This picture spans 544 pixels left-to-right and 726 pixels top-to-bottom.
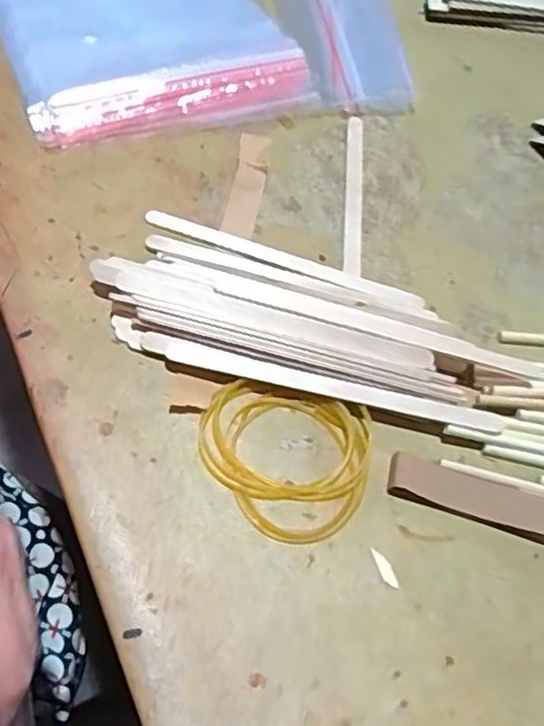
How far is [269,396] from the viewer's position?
0.324m

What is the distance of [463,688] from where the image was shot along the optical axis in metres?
0.275

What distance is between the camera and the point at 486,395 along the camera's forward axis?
1.117 ft

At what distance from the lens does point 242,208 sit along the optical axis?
38.9cm

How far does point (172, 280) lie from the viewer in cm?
33.3

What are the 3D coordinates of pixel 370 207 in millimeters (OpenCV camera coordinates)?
(53, -92, 409)

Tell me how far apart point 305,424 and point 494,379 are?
3.74 inches

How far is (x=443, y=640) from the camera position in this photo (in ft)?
0.929

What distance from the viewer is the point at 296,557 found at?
28.9cm

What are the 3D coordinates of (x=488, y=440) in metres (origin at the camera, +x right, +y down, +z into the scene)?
(0.094, 0.035, 0.329)

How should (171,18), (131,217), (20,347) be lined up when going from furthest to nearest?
1. (171,18)
2. (131,217)
3. (20,347)

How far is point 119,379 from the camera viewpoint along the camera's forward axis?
314mm

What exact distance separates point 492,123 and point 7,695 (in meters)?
0.431

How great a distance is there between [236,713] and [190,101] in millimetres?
345

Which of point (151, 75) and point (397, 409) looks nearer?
point (397, 409)

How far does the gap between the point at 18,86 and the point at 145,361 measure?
23.4cm

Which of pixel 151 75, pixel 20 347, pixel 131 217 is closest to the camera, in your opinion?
pixel 20 347

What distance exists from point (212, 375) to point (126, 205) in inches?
4.98

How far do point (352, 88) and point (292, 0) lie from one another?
0.111 metres

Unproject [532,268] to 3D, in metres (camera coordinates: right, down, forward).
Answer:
(0.138, -0.053, 0.401)

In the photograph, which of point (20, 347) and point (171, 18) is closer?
point (20, 347)

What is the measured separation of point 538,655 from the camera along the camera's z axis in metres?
0.288

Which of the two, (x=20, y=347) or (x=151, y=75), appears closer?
(x=20, y=347)
